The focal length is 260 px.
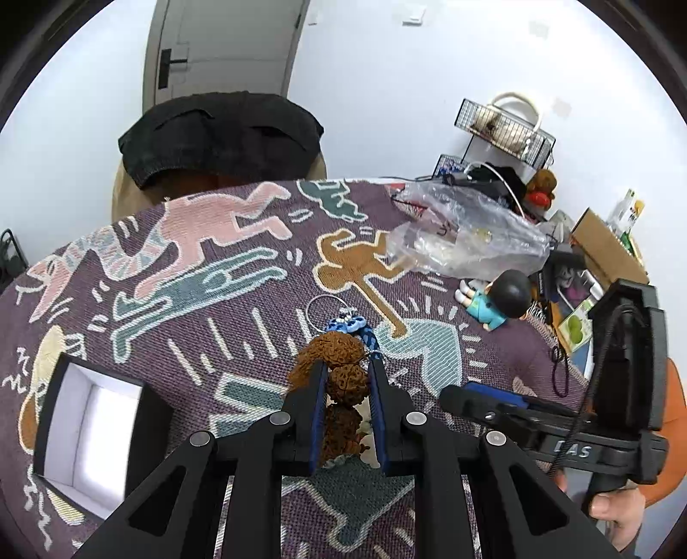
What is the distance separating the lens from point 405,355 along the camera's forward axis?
0.892 feet

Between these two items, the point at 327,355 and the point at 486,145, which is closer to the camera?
the point at 327,355

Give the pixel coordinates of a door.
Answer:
(223, 47)

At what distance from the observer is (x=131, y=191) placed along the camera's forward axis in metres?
0.356

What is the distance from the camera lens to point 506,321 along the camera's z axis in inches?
13.71

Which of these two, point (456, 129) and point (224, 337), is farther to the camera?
point (456, 129)

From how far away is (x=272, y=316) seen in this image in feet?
0.874

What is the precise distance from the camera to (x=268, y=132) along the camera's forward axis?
0.477 metres

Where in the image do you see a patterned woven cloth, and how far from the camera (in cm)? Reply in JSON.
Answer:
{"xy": [241, 275], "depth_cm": 29.2}

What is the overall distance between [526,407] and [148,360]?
0.336 metres

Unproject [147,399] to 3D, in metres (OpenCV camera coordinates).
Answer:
(-0.133, 0.067, 0.131)

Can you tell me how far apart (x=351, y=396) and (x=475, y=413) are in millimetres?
77

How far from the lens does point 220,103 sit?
0.419 meters

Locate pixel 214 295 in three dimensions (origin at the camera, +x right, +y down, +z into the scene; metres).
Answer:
(-0.143, -0.004, 0.264)

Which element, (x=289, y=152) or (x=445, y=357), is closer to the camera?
(x=445, y=357)

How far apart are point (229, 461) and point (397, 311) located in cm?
26.8

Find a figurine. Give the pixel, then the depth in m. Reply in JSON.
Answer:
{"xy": [500, 299], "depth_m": 0.290}

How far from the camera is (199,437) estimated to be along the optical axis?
65 millimetres

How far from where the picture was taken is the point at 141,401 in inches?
4.90

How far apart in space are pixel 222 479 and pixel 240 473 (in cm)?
2.0

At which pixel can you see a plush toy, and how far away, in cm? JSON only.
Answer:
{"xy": [542, 187], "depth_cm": 49.9}
